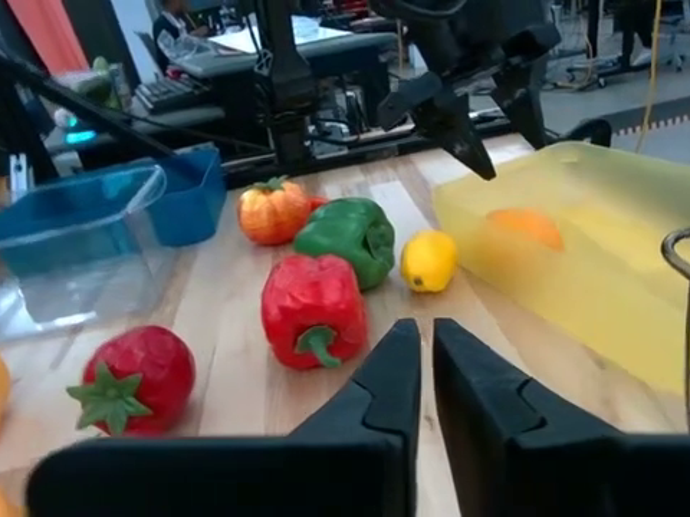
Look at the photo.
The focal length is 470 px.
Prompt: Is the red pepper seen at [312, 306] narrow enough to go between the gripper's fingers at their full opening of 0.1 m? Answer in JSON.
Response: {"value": true}

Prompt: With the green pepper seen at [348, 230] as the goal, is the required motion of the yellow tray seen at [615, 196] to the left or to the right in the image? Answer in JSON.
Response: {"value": "left"}

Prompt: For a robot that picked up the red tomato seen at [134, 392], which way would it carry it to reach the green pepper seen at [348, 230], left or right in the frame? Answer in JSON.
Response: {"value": "right"}

